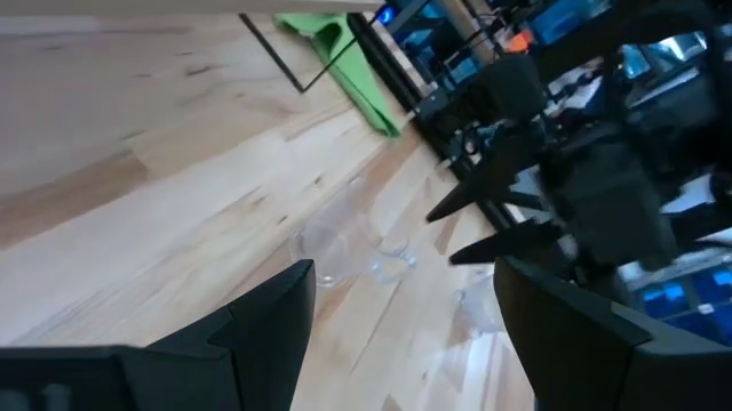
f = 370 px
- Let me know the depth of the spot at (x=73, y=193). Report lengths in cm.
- about 23.3 centimetres
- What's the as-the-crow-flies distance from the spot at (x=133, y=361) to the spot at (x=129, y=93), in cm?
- about 32.7 centimetres
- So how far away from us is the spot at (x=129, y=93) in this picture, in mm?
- about 295 millimetres
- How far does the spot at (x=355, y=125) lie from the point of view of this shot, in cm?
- about 52.7 centimetres
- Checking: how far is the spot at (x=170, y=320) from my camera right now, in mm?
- about 238 millimetres
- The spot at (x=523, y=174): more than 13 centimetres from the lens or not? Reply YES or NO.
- YES
